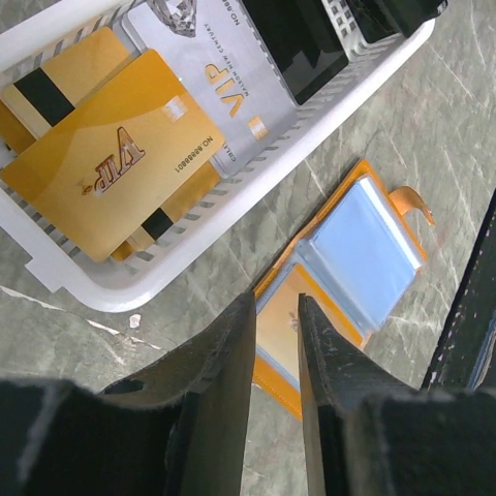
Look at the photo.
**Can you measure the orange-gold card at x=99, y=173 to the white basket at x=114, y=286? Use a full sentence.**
The white basket at x=114, y=286 lies at a distance from the orange-gold card at x=99, y=173 of about 50 mm.

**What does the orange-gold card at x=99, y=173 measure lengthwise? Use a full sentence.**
The longest measurement of the orange-gold card at x=99, y=173 is around 84 mm.

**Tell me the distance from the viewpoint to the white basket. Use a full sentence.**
In this image, the depth of the white basket is roughly 186 mm.

